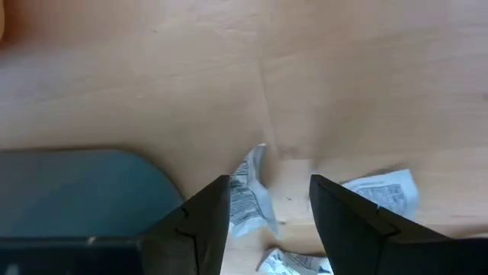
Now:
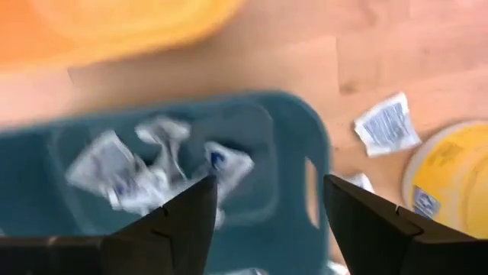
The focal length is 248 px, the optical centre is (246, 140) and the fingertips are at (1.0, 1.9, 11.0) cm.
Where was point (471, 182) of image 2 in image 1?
out of view
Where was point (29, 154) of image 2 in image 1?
out of view
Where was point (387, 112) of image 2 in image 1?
[373, 193]
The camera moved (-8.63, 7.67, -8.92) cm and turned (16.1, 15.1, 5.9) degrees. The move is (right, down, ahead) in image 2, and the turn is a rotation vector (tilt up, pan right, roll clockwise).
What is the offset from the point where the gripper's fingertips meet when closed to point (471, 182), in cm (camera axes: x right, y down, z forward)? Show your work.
Same point in image 1: out of view, so can't triangulate
Estimated depth: about 16.7 cm
Right of the camera: about 15.4 cm
Down from the camera: about 2.9 cm
From the fingertips = (right, down, depth) - fingertips = (15.4, 2.9, 16.7) - (1.0, 1.9, 11.0) = (14.4, 1.0, 5.7) cm
Between the fingers? no
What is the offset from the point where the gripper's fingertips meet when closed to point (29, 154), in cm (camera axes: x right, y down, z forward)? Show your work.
Same point in image 1: out of view, so can't triangulate
Estimated depth: about 17.3 cm
Right of the camera: about -15.4 cm
Down from the camera: about 1.0 cm
From the fingertips = (right, down, depth) - fingertips = (-15.4, 1.0, 17.3) - (1.0, 1.9, 11.0) = (-16.4, -0.9, 6.3) cm
Between the fingers? no
